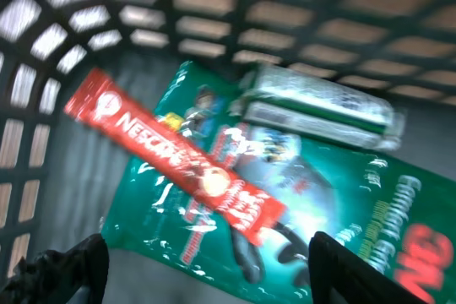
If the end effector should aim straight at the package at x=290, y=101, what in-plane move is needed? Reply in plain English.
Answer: The lateral and vertical move bringing the gripper in line with the package at x=290, y=101 is 0.049 m to the right and 0.027 m up.
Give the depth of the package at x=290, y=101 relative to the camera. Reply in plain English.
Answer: The camera is separated from the package at x=290, y=101 by 0.164 m.
